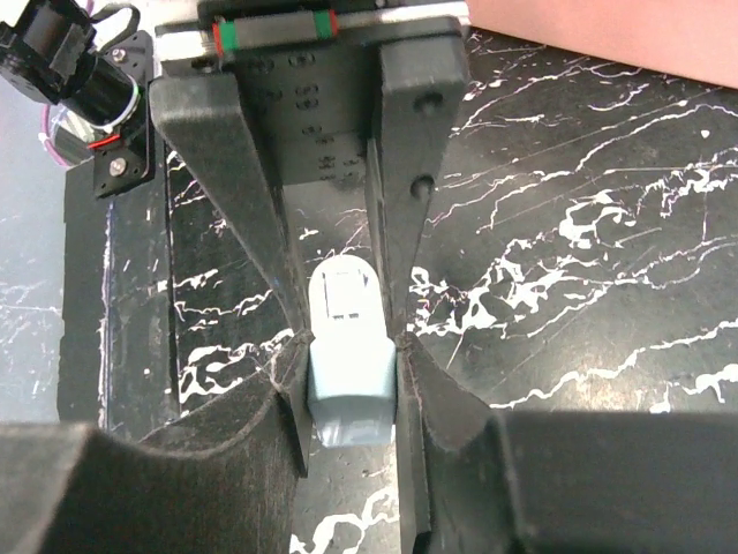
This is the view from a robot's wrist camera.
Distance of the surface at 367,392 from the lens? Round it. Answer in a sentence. That's 12 cm.
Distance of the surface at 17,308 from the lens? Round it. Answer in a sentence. That's 50 cm.
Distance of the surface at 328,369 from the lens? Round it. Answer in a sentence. That's 12 cm.
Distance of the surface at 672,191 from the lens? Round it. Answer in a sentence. That's 31 cm.
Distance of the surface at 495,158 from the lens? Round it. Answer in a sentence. That's 36 cm.
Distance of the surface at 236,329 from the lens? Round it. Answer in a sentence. That's 40 cm.
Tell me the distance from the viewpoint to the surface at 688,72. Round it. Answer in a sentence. The depth is 31 cm.
